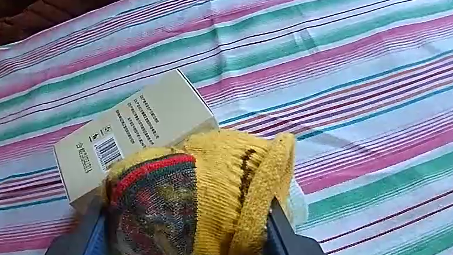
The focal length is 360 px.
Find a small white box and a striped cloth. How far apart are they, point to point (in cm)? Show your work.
Small white box: pixel (164, 113), depth ≈ 21.1 cm
Striped cloth: pixel (404, 55), depth ≈ 23.8 cm
Offset across the image ≈ 18.7 cm
Depth offset = 23.8 − 21.1 = 2.7 cm
Distance = √(offset across the image² + depth offset²) = √(18.7² + 2.7²) = 18.9 cm
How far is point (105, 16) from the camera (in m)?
0.400
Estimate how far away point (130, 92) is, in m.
0.307
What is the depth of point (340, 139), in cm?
21.8
